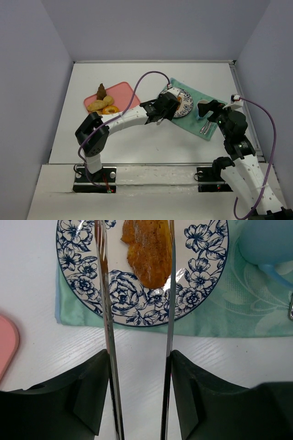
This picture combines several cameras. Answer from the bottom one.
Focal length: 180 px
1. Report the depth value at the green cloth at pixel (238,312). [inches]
9.7 inches
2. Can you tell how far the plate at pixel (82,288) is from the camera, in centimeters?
23.3 centimeters
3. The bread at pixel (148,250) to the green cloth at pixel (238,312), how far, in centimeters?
14.6 centimeters
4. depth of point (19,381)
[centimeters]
25.8 centimeters
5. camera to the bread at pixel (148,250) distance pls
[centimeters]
21.0 centimeters
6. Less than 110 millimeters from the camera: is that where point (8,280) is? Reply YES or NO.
NO
